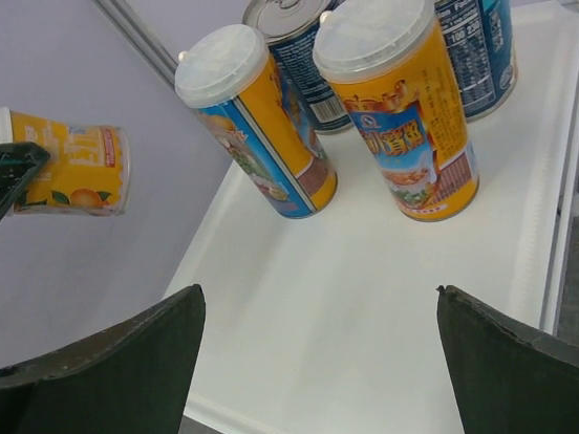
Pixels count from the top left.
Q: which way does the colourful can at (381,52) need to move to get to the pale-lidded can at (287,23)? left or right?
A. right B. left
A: B. left
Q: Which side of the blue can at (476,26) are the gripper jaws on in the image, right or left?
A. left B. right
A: A. left
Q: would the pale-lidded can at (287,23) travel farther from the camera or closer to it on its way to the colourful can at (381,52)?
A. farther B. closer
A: B. closer
